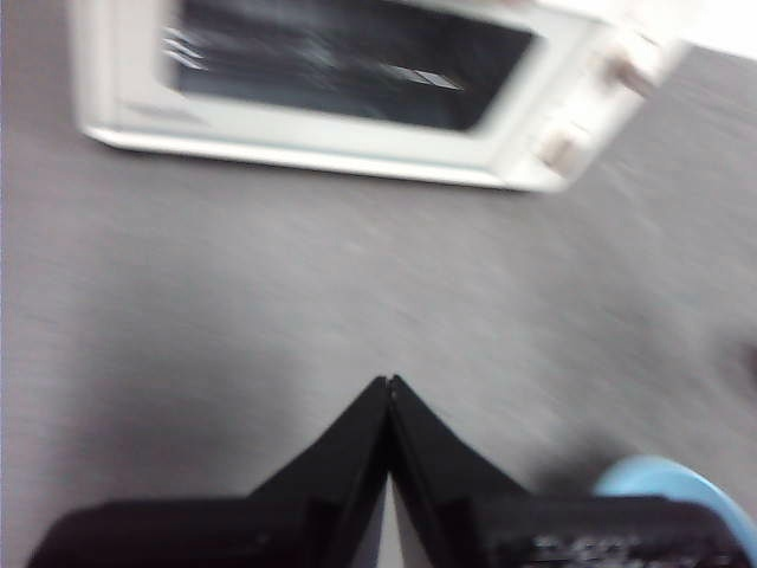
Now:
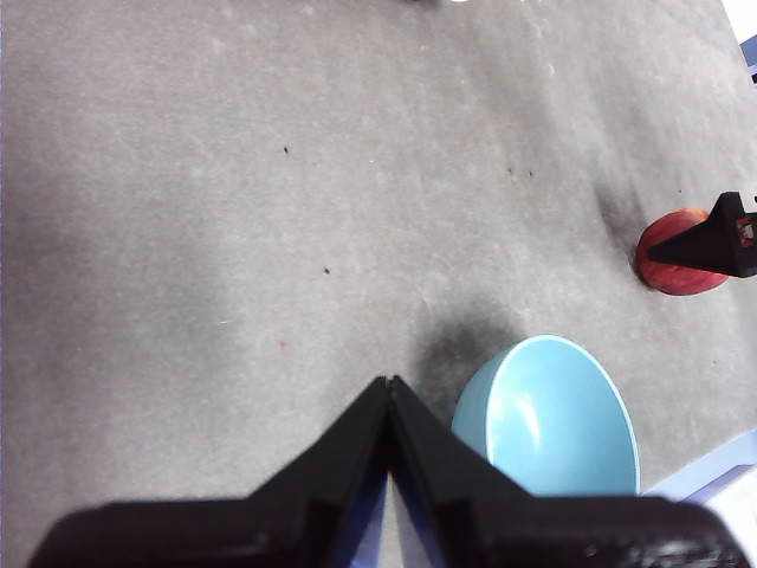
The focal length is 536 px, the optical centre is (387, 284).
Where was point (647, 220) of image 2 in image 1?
out of view
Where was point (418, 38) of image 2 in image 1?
[514, 219]
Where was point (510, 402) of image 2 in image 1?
hidden
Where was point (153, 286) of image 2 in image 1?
[310, 424]
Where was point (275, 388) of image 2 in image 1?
hidden
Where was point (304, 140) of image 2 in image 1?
[422, 306]
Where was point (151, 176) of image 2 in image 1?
[311, 343]
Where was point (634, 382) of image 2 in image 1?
out of view
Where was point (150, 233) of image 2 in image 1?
[309, 384]
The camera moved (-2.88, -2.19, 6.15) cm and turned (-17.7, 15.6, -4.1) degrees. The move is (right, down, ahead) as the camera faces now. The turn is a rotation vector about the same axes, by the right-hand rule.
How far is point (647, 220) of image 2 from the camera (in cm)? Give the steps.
Same point in image 1: out of view, so can't triangulate
Depth ≈ 51.6 cm
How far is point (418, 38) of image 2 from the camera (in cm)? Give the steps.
Same point in image 1: (514, 219)
Lens distortion: small
Without the rotation = (514, 219) rotated by (17.7, -15.6, 4.1) degrees = (380, 47)
Parallax in x = 380 - 418 = -38 px
Pixels from centre = 380 - 387 = -7 px
Depth = (focal length × move right - pixels from centre × move ahead) / parallax = (536 × (-2.88) - (-7) × 6.15) / (-38) = (-1543.68 - (-43.05)) / (-38) = -1500.63 / (-38) = 39.5 cm
